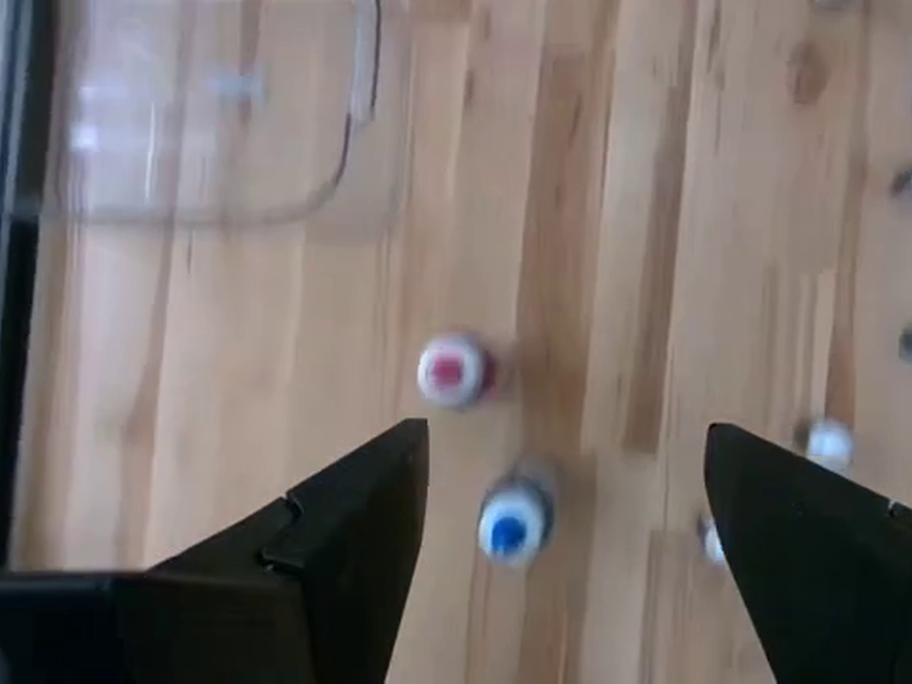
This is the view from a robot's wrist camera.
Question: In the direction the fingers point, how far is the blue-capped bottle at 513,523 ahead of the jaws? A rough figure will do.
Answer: Roughly 12 cm ahead of the tips.

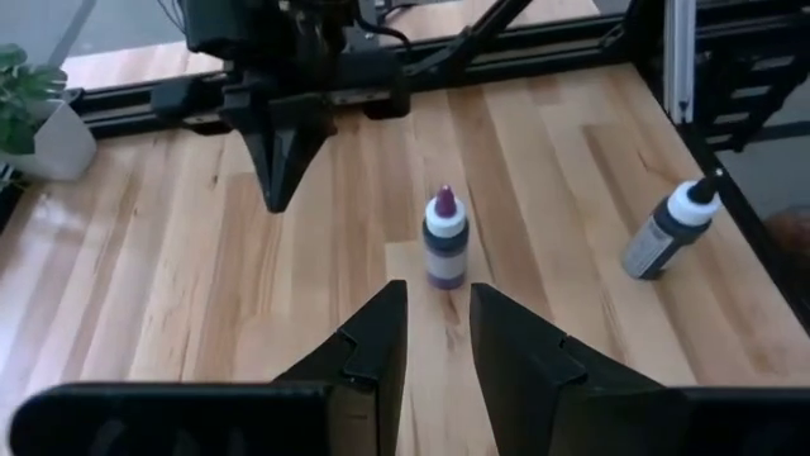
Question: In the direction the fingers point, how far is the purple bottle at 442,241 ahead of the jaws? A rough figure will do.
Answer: Roughly 17 cm ahead of the tips.

